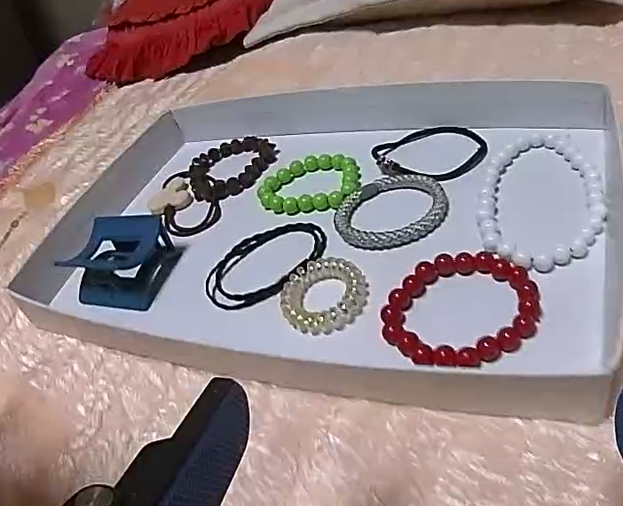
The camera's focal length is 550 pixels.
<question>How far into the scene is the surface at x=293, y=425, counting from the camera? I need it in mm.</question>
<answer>Roughly 215 millimetres from the viewpoint.</answer>
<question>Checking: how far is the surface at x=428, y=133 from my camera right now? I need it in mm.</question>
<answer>About 339 millimetres.</answer>
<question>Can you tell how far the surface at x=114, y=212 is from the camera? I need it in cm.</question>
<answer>The depth is 39.0 centimetres.</answer>
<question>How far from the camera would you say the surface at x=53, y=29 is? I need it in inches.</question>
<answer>That's 66.8 inches.</answer>
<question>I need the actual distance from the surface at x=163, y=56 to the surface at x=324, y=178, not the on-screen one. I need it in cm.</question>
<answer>About 37.6 centimetres apart.</answer>
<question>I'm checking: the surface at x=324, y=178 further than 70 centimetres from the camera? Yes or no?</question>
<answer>No</answer>
